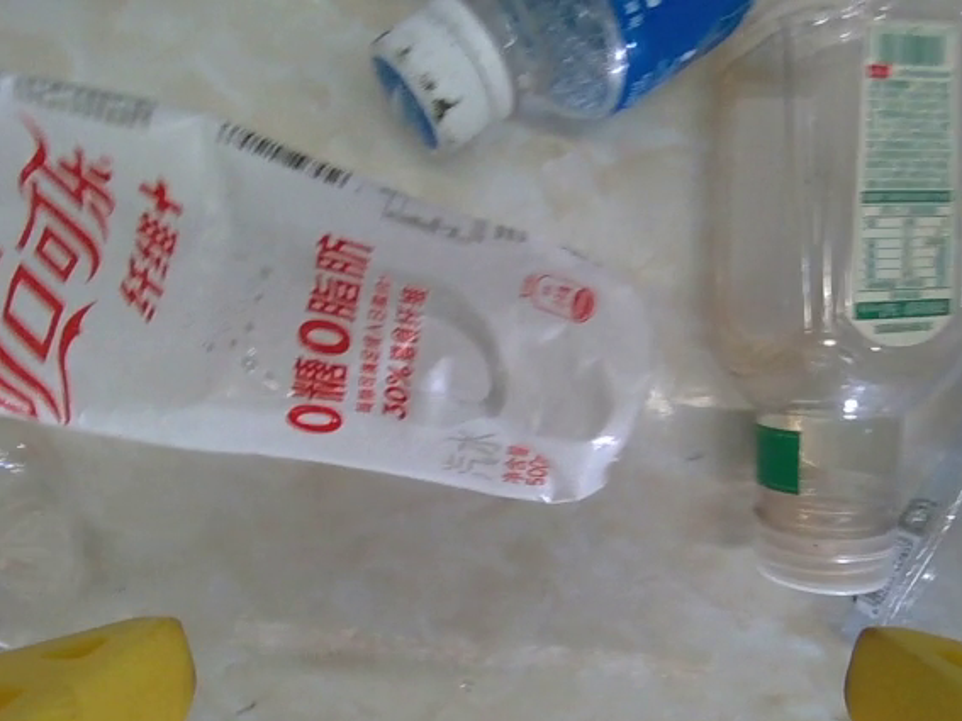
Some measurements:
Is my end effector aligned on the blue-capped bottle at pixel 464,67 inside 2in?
no
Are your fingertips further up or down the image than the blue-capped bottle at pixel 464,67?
down
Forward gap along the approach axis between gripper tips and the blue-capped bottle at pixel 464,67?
approx. 0.098m
